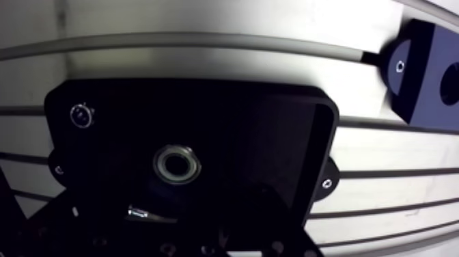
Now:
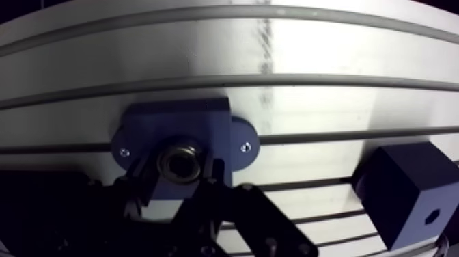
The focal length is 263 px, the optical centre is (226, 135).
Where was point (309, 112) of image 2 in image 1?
out of view
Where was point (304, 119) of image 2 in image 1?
out of view
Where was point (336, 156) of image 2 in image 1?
out of view
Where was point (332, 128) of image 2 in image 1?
out of view
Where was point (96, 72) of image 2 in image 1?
out of view
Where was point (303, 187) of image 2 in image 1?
out of view
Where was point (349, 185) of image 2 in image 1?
out of view
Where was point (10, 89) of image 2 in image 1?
out of view
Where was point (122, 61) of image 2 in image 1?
out of view
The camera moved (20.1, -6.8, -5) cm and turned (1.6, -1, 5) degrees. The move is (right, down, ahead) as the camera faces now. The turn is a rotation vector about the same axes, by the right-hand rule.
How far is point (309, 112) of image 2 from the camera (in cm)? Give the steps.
Match in image 1: out of view, so can't triangulate
Depth ~ 19.9 cm
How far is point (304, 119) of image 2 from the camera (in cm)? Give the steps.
Match in image 1: out of view, so can't triangulate
Depth ~ 20.2 cm
